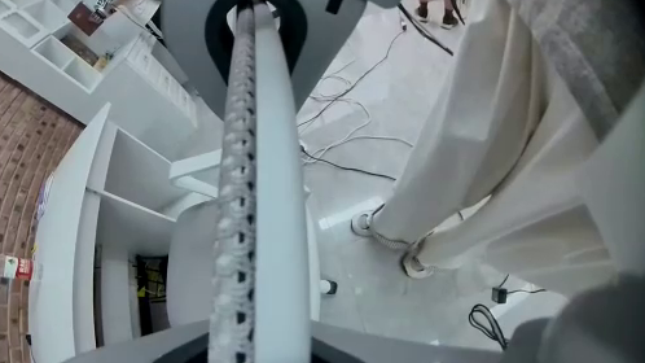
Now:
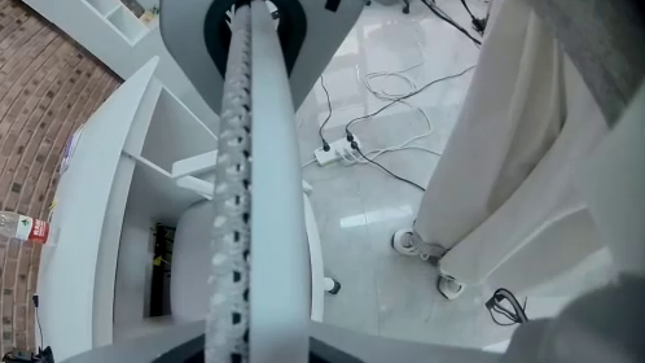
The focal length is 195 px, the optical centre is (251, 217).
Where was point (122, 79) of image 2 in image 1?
[84, 125]
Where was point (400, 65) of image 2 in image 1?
[334, 67]
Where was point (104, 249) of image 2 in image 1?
[80, 273]
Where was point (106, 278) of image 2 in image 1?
[85, 298]
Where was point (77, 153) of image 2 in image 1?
[50, 198]
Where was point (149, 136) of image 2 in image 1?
[110, 173]
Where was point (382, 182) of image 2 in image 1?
[332, 175]
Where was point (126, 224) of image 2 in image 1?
[100, 256]
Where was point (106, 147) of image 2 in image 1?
[74, 186]
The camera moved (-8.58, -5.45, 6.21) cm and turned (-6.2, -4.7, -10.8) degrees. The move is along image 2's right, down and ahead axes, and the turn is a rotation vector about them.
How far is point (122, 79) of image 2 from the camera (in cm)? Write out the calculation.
Match in image 1: (84, 125)
Lens distortion: too large to triangulate
Estimated depth ~ 105.6 cm
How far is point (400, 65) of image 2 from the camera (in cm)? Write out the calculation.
Match in image 1: (334, 67)
Lens distortion: too large to triangulate
Estimated depth ~ 84.9 cm
